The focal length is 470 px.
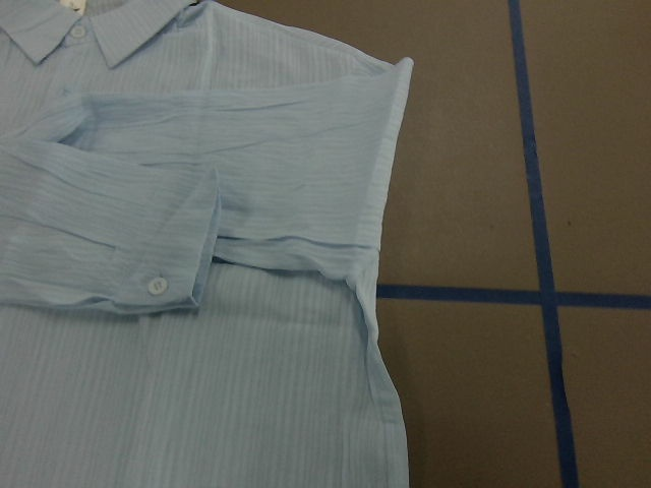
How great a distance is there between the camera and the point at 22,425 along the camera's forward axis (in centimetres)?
28.7

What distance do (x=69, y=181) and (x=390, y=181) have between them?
0.241m

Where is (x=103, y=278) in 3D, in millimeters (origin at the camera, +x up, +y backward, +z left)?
(-24, -323, 154)

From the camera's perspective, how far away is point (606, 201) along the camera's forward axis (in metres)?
0.341

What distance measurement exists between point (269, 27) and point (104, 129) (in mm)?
166

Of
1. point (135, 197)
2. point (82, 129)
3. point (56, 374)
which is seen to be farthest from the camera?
point (82, 129)

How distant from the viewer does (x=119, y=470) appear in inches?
10.92

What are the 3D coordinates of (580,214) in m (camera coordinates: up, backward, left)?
(0.021, -0.338, -0.182)

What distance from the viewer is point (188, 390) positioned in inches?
11.60

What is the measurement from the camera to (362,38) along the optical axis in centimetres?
40.9

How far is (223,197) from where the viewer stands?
13.64 inches

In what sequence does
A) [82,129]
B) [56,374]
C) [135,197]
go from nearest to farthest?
[56,374], [135,197], [82,129]

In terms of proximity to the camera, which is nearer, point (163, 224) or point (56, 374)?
point (56, 374)

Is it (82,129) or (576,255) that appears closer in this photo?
(576,255)

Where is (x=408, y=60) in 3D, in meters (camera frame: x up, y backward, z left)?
(0.146, -0.377, -0.065)

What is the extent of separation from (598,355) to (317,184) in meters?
0.218

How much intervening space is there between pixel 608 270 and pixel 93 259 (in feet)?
1.166

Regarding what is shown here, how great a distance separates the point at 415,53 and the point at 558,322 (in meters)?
0.245

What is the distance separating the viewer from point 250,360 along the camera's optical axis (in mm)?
301

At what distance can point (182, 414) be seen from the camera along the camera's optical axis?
289mm

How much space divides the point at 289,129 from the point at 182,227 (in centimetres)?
11.2

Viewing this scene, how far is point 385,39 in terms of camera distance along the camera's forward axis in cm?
40.8

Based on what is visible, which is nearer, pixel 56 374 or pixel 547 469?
pixel 547 469
